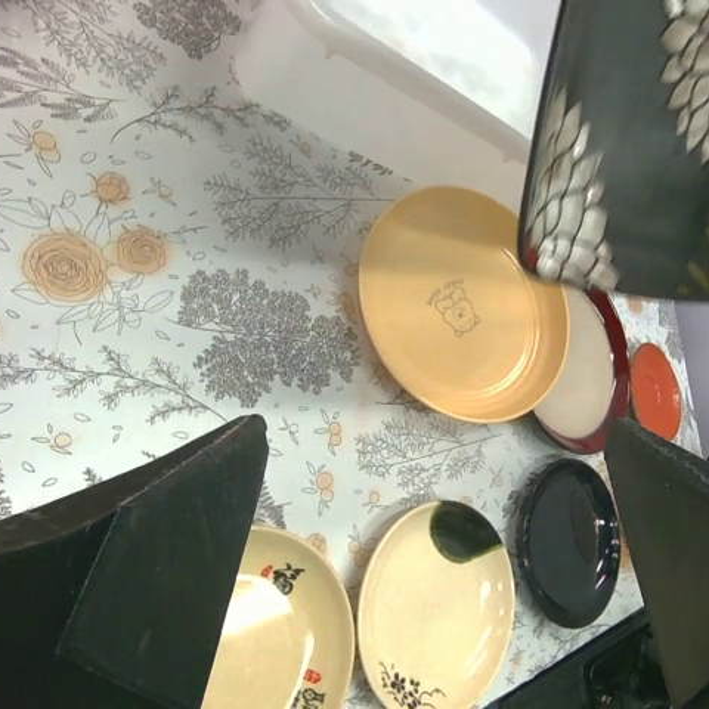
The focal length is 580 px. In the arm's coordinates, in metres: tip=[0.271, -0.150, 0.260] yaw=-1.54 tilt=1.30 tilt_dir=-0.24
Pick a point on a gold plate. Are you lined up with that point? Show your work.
Gold plate: pixel (470, 333)
Spot straight below the gripper: (138, 488)
Error right in the picture ≈ 0.230 m
Error up in the picture ≈ 0.143 m
Picture right, in the arm's axes = (cos(yaw), sin(yaw)) = (cos(-1.54), sin(-1.54)) = (0.031, -1.000)
Picture up, in the arm's axes = (-sin(yaw), cos(yaw)) = (1.000, 0.031)
Move = error right × picture right + error up × picture up = 0.230 × (0.031, -1.000) + 0.143 × (1.000, 0.031) = (0.150, -0.226) m
New position = tip + move = (0.271, -0.150) + (0.150, -0.226) = (0.421, -0.376) m
Length of the move = √(0.150² + (-0.226)²) = 0.271 m
Lined up (within 0.02 m)? 0.271 ≥ 0.02, so no
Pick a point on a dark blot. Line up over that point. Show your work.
Dark blot: pixel (463, 535)
Spot straight below the gripper: (138, 488)
Error right in the picture ≈ 0.237 m
Error up in the picture ≈ -0.019 m
Picture right, in the arm's axes = (cos(yaw), sin(yaw)) = (cos(-1.54), sin(-1.54)) = (0.031, -1.000)
Picture up, in the arm's axes = (-sin(yaw), cos(yaw)) = (1.000, 0.031)
Move = error right × picture right + error up × picture up = 0.237 × (0.031, -1.000) + (-0.019) × (1.000, 0.031) = (-0.012, -0.238) m
New position = tip + move = (0.271, -0.150) + (-0.012, -0.238) = (0.259, -0.388) m
Length of the move = √((-0.012)² + (-0.238)²) = 0.238 m
Lined up to begin with (within 0.02 m)? 0.238 ≥ 0.02, so no
